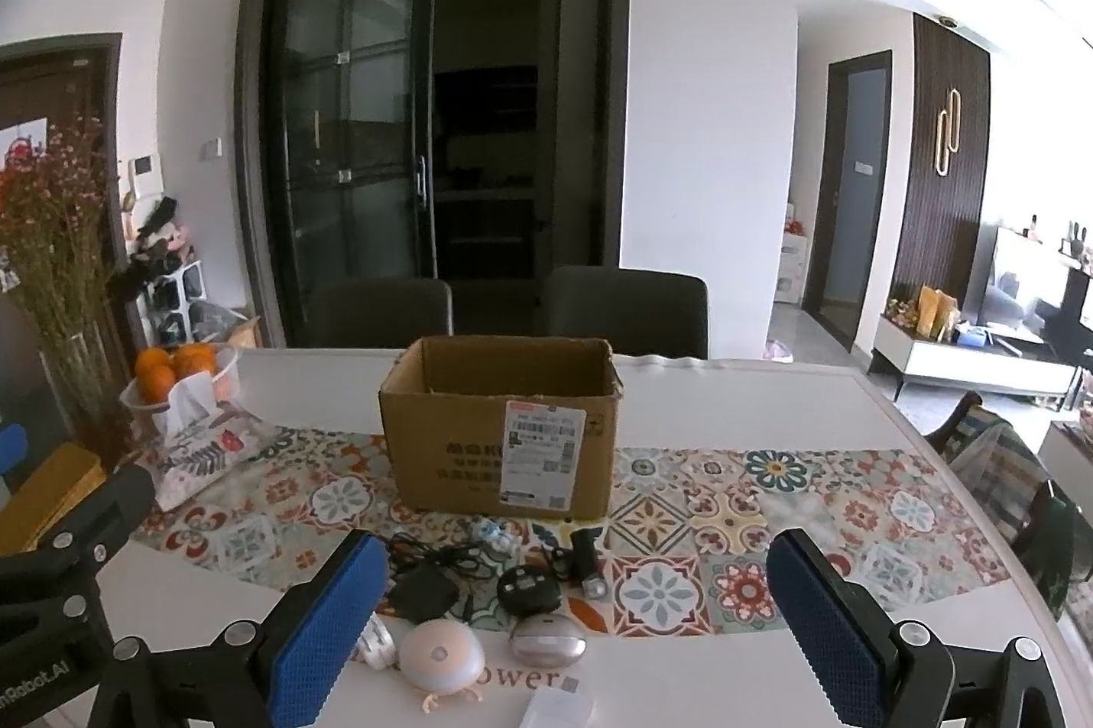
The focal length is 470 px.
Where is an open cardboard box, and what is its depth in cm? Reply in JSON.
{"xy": [501, 444], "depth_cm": 45.3}
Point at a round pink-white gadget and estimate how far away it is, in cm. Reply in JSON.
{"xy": [441, 657], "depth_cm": 31.8}
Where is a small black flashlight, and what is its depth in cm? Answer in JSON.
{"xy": [585, 561], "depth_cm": 42.2}
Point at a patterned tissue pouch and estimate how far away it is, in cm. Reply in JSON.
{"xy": [199, 458], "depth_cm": 48.1}
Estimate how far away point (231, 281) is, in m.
1.657
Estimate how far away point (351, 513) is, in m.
0.496
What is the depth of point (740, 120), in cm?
134.1
